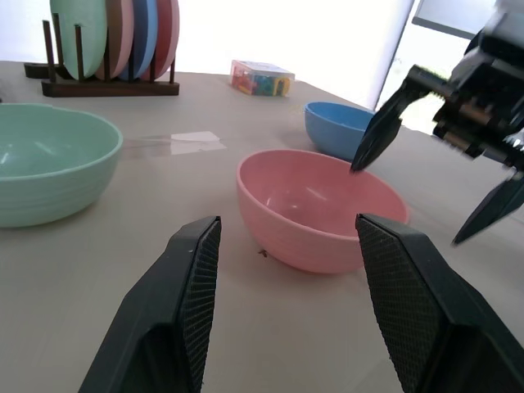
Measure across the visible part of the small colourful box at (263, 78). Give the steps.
True size ≈ 13.3 cm
Edges: (232, 76), (291, 81)
Apparent size = sqrt((291 - 232)^2 + (81 - 76)^2) = 59 px
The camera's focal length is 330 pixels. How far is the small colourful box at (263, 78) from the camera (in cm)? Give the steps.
Distance from the camera = focal length * true size / apparent size = 330 * 13.3 / 59 = 74.4 cm
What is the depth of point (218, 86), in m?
0.730
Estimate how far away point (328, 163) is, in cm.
30.2
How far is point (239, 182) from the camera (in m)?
0.219
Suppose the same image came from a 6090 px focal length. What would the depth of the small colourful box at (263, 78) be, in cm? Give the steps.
Distance from the camera = focal length * true size / apparent size = 6090 * 13.3 / 59 = 1372.8 cm
